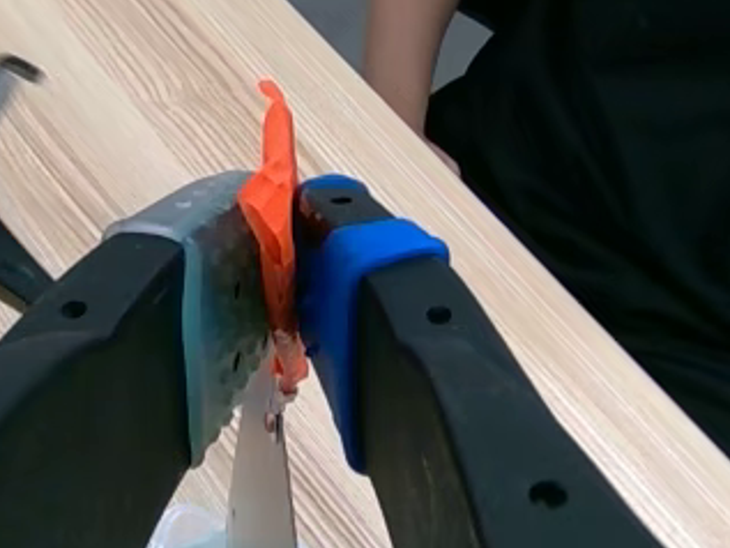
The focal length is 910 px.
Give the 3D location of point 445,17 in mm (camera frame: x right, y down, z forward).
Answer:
(71, -227, 781)

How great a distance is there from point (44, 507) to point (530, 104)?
2.199 ft

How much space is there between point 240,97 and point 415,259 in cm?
48.4

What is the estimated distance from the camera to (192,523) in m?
0.41

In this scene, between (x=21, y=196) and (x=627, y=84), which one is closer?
(x=21, y=196)

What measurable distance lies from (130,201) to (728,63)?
0.43m

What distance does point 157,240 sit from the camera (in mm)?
101

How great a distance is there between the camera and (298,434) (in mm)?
457

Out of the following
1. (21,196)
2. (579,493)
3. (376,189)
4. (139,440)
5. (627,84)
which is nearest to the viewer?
(579,493)

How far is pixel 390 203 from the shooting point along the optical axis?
1.816ft

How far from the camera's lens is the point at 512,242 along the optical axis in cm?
56.6

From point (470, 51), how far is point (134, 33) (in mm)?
511

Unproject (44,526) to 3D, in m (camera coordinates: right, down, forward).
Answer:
(-0.027, 0.021, 0.079)

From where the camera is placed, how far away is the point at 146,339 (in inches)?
3.70

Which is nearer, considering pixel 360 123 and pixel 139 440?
pixel 139 440

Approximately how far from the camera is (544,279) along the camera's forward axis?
0.56m

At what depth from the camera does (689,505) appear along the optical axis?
499mm
